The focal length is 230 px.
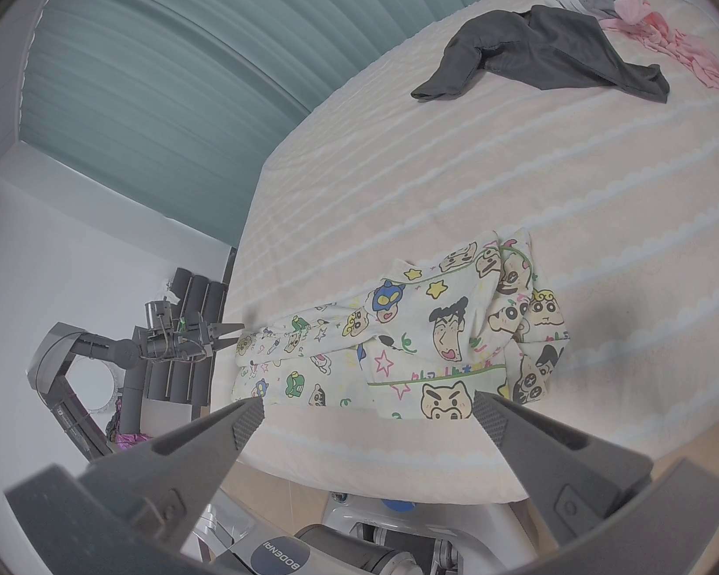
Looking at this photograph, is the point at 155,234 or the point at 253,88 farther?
the point at 155,234

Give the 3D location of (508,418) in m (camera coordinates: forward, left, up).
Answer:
(0.065, -0.053, -0.047)

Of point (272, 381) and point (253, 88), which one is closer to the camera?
point (272, 381)

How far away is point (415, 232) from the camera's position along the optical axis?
321mm

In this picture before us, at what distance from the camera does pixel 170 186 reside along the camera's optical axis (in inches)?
61.64

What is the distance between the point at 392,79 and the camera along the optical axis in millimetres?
575

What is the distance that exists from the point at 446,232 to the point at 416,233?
4.6 cm

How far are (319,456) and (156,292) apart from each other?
234.0 cm

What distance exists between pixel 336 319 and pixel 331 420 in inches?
5.84

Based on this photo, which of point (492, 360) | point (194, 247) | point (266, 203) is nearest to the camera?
point (492, 360)

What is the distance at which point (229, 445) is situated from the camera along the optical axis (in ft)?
0.213

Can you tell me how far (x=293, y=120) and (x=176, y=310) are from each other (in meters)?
1.850

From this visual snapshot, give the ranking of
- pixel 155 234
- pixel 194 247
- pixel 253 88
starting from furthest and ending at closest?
pixel 194 247 > pixel 155 234 > pixel 253 88

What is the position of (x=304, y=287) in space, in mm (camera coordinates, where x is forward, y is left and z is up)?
(456, 113, 0)

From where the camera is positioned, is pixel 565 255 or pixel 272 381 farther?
pixel 272 381

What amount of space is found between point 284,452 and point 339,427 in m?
0.155

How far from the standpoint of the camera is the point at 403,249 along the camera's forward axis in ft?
1.064

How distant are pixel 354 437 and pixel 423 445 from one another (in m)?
0.097

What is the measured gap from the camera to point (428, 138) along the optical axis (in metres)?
0.369

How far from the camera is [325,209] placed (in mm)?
511

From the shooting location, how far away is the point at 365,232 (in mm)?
391

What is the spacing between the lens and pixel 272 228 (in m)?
0.700

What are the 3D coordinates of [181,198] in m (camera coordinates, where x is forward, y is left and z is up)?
(1.711, 1.679, 0.835)
